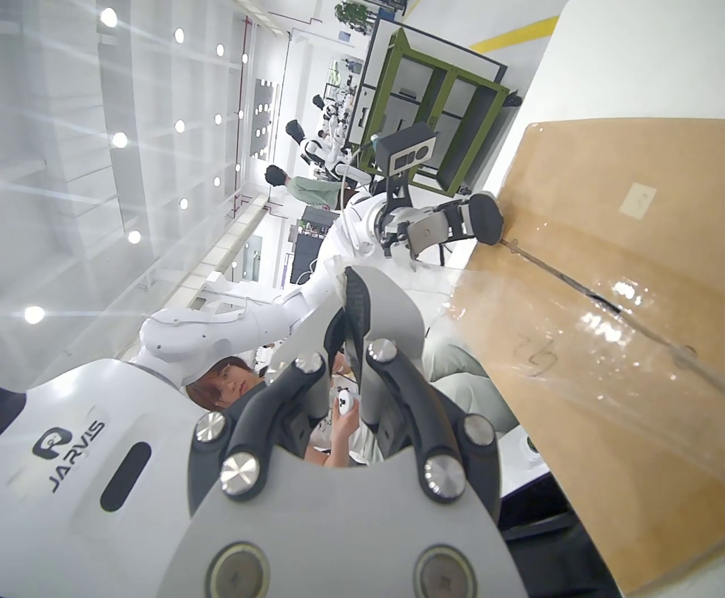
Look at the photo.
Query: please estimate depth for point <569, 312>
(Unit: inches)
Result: ~7.7 inches
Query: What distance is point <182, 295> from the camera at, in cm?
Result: ~538.9 centimeters
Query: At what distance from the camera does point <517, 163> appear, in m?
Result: ~0.278 meters
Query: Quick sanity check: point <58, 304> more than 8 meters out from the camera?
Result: no
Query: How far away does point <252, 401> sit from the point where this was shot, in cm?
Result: ~7.4 centimeters
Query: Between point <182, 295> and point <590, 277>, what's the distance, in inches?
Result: ~248.0 inches
